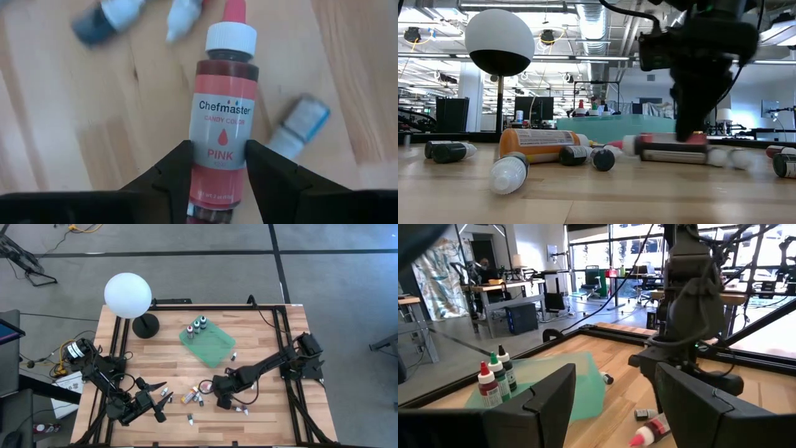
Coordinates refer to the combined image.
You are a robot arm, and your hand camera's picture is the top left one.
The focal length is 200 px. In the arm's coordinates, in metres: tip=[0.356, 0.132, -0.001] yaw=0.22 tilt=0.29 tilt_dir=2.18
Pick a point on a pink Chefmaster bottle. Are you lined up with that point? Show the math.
Pink Chefmaster bottle: pixel (222, 121)
Spot straight below the gripper: (219, 147)
Gap right in the picture ~ 0.002 m
Gap up in the picture ~ 0.016 m
Picture right, in the arm's axes = (cos(yaw), sin(yaw)) = (cos(0.22), sin(0.22)) = (0.976, 0.218)
Picture up, in the arm's axes = (-sin(yaw), cos(yaw)) = (-0.218, 0.976)
Move = gap right * picture right + gap up * picture up = 0.002 * (0.976, 0.218) + 0.016 * (-0.218, 0.976) = (-0.002, 0.016) m
New position = tip + move = (0.356, 0.132) + (-0.002, 0.016) = (0.354, 0.148) m
Length of the move = sqrt((-0.002)**2 + 0.016**2) = 0.016 m
Lined up (within 0.02 m)? 0.016 < 0.02, so yes
